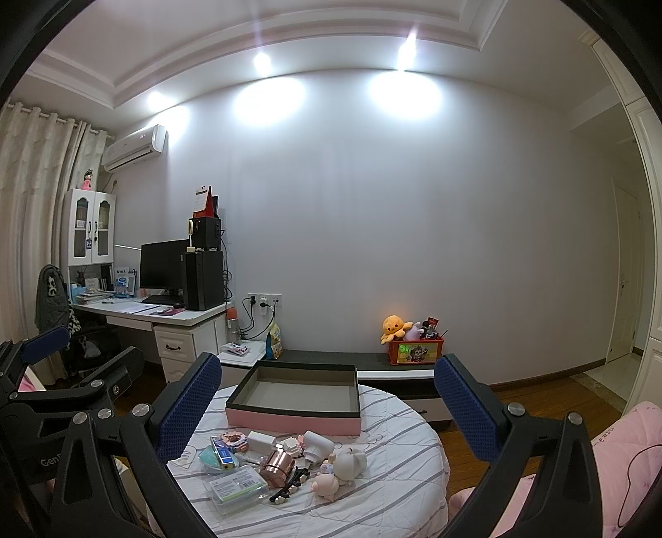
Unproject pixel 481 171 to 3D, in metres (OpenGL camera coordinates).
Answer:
(1.121, 0.809, -1.457)

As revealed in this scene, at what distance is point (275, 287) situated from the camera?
1.685 metres

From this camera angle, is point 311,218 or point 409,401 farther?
point 311,218

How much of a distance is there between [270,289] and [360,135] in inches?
48.37

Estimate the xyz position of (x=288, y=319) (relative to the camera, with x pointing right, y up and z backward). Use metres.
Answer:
(-0.248, -0.243, -1.698)

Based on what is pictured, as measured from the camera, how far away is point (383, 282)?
1.607 m

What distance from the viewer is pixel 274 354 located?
154.8cm

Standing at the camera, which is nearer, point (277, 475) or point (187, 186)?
point (277, 475)

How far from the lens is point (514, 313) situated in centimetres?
151.4

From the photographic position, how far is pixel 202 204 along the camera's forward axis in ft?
4.717

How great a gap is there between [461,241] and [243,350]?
1.583 m

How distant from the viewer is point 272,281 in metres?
1.683

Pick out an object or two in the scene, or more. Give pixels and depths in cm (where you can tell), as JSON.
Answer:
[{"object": "copper-coloured cup", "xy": [276, 462], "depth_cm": 31.9}, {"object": "clear plastic case", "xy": [238, 486]}]

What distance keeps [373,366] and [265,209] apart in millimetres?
1226

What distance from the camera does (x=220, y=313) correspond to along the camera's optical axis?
1.574 m

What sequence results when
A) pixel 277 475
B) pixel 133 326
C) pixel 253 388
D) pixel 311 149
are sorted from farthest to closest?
1. pixel 311 149
2. pixel 133 326
3. pixel 253 388
4. pixel 277 475

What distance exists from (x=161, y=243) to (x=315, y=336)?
132.9 centimetres

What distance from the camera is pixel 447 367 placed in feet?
0.323
